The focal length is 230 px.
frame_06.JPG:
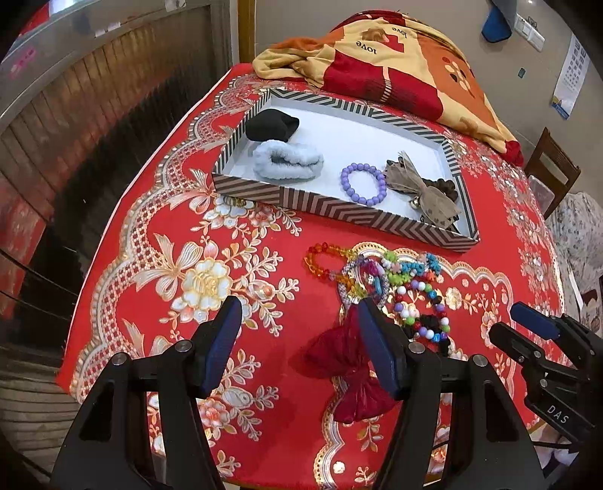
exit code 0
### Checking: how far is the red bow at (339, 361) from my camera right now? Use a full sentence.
The photo places the red bow at (339, 361) at a depth of 17.4 centimeters.

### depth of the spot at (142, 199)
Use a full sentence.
The camera sees the spot at (142, 199) at a depth of 25.1 centimeters.

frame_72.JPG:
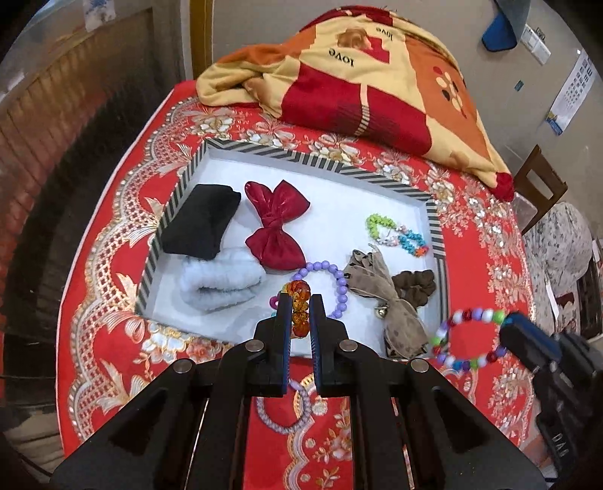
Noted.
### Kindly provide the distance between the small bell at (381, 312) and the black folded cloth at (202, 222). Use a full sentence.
The actual distance between the small bell at (381, 312) and the black folded cloth at (202, 222) is close to 20.5 centimeters.

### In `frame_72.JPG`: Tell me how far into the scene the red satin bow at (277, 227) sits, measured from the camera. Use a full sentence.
The camera is separated from the red satin bow at (277, 227) by 24.2 centimeters.

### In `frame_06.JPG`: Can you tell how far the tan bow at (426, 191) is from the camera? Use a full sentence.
Looking through the camera, the tan bow at (426, 191) is about 24.9 centimeters away.

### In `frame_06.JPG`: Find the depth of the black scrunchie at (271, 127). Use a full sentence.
The distance from the camera to the black scrunchie at (271, 127) is 24.3 centimeters.

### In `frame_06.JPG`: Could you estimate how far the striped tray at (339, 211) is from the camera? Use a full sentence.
The striped tray at (339, 211) appears at a camera distance of 24.1 centimeters.

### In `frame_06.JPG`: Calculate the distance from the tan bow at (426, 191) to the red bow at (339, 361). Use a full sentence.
The segment joining the tan bow at (426, 191) and the red bow at (339, 361) has a length of 21.8 centimeters.

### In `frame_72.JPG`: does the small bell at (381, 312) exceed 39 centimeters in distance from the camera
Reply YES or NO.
NO

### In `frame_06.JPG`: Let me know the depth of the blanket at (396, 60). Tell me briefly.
The depth of the blanket at (396, 60) is 39.3 centimeters.

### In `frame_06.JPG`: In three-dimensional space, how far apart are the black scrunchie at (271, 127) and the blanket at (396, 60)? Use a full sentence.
The straight-line distance between the black scrunchie at (271, 127) and the blanket at (396, 60) is 44.2 centimeters.

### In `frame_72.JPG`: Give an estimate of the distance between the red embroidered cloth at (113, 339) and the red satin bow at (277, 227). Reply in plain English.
Straight-line distance, the red embroidered cloth at (113, 339) to the red satin bow at (277, 227): 22.6 centimeters.

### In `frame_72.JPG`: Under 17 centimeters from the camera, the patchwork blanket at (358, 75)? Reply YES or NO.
NO

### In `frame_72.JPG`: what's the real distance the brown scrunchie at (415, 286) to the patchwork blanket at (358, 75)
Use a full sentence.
Going straight from the brown scrunchie at (415, 286) to the patchwork blanket at (358, 75) covers 38.4 centimeters.

